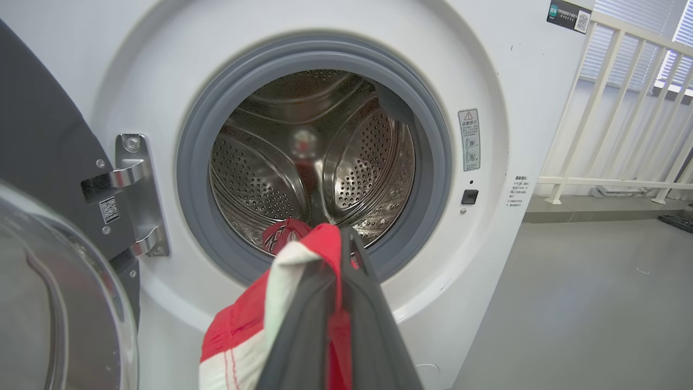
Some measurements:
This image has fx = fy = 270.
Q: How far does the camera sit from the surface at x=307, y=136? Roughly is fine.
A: around 62 cm
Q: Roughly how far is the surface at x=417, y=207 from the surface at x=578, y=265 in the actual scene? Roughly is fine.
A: around 106 cm
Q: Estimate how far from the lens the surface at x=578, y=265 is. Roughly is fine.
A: around 101 cm
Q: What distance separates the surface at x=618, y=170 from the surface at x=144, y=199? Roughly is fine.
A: around 216 cm
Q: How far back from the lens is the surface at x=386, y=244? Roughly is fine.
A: around 42 cm
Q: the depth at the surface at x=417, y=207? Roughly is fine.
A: around 39 cm
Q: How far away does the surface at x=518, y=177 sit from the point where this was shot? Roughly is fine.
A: around 36 cm
